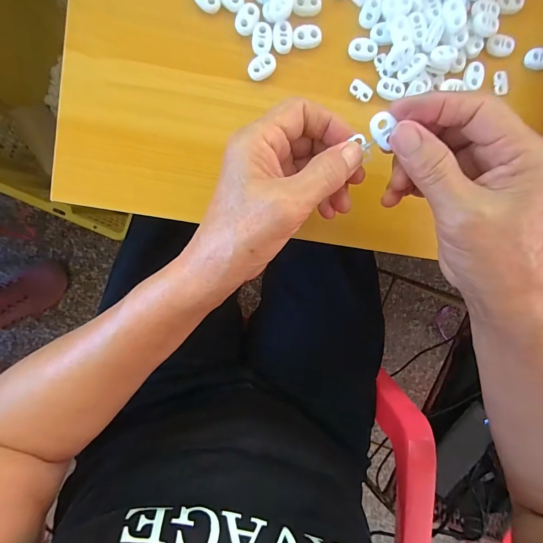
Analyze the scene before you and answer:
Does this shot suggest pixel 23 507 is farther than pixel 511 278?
Yes

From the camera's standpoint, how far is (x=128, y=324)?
204mm

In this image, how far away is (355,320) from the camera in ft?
1.399

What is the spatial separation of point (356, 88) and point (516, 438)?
12.11 inches

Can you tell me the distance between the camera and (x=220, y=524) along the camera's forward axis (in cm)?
20.2

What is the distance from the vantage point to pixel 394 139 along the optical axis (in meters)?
0.187

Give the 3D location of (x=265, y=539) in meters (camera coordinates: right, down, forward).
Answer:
(-0.004, 0.170, 0.203)

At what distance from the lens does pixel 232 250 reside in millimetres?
181

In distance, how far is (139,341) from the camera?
210 millimetres

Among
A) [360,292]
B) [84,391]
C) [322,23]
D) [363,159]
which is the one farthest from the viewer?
[360,292]

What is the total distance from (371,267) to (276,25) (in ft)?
0.976

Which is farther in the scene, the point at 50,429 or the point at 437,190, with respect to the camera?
the point at 50,429

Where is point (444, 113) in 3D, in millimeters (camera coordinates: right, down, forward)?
(96, -87, 176)

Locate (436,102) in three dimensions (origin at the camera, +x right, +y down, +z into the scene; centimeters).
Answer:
(9.0, -9.2, 17.4)

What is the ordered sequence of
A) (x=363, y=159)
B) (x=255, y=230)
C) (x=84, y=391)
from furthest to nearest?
(x=84, y=391) > (x=363, y=159) > (x=255, y=230)

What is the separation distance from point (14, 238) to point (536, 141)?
0.929m

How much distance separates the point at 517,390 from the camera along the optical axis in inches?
9.01

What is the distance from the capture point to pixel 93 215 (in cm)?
55.6

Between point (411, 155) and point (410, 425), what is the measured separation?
1.026 feet

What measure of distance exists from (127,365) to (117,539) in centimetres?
9.6

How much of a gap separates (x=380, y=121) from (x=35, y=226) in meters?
0.817

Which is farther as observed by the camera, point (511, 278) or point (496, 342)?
point (496, 342)

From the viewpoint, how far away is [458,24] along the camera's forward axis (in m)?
0.240
